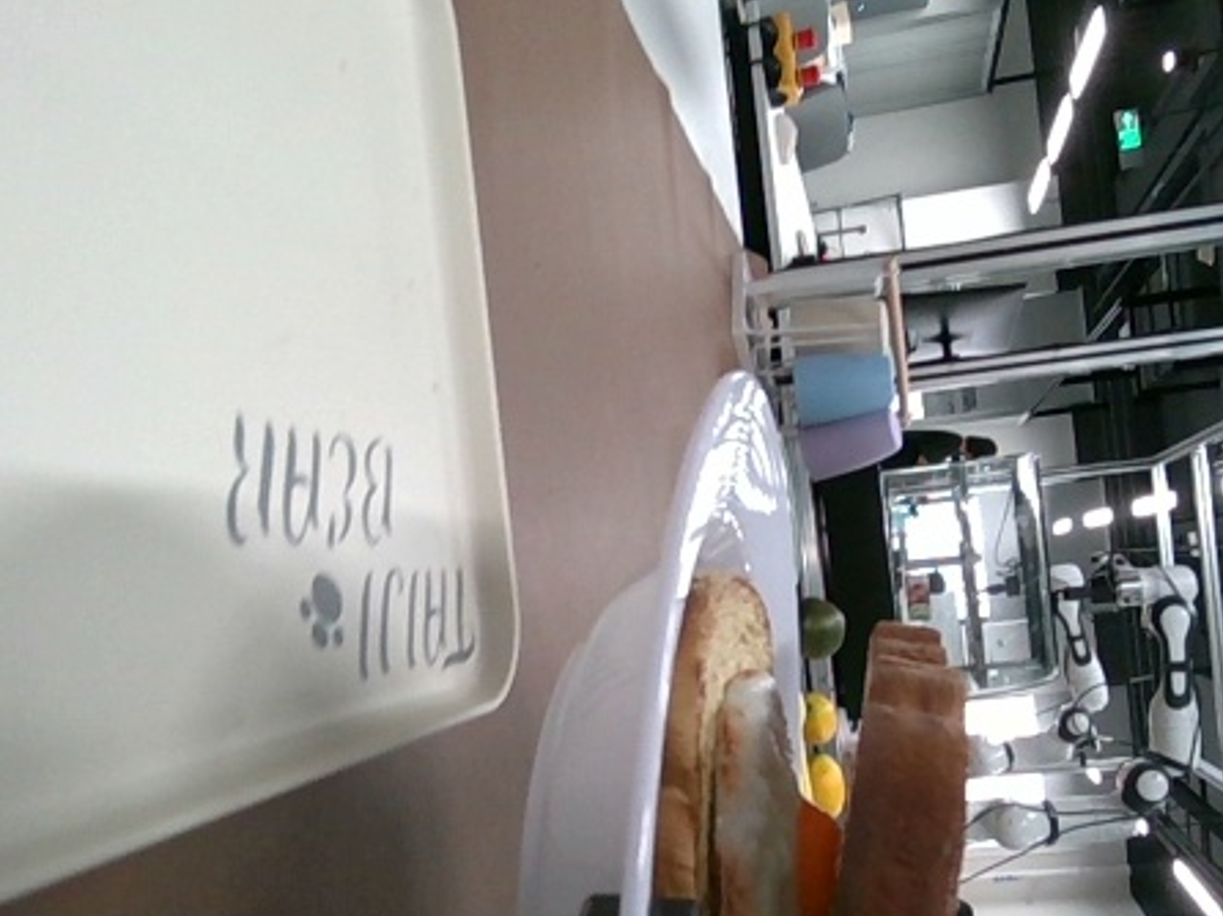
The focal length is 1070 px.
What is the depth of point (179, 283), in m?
0.227
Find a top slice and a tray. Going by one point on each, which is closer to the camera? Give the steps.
Top slice: pixel (903, 829), depth ≈ 16.4 cm
Tray: pixel (97, 335), depth ≈ 20.0 cm
Depths: 16.4 < 20.0
Closer to the camera: top slice
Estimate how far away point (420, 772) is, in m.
0.312
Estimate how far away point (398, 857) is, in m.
0.292
